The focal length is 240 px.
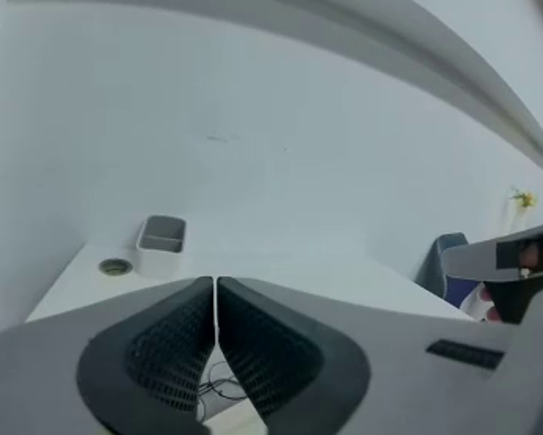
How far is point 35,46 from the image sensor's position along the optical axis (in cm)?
26.0

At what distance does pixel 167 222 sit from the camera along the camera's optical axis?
48.6 cm

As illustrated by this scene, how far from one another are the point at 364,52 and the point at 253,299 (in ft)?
2.488

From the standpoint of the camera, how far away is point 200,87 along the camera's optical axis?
444 millimetres

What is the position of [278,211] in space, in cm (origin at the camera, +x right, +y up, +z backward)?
(1.8, 1.5, -61.0)

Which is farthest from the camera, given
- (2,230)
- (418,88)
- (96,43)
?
(418,88)

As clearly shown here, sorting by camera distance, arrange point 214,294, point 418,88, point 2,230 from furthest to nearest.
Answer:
point 418,88, point 2,230, point 214,294

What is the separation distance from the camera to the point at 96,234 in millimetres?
452

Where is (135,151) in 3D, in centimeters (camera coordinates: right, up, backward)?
(-28.6, 13.3, -43.3)

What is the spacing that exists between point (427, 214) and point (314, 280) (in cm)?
61.4

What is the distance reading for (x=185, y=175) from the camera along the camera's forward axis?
0.492 m

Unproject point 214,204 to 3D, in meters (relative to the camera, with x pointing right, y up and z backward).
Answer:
(-0.131, 0.027, -0.539)

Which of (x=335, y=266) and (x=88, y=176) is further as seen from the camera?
(x=335, y=266)

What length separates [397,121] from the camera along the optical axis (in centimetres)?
69.8

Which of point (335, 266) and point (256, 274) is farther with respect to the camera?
point (335, 266)

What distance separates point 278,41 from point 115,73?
1.297 feet

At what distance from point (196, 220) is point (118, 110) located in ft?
1.001

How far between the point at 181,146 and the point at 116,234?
253 mm

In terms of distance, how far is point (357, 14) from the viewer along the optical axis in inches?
21.23

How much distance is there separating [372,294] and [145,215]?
0.537 metres

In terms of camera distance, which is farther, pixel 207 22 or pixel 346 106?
pixel 346 106

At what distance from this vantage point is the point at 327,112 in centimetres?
58.6

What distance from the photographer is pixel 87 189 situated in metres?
0.414
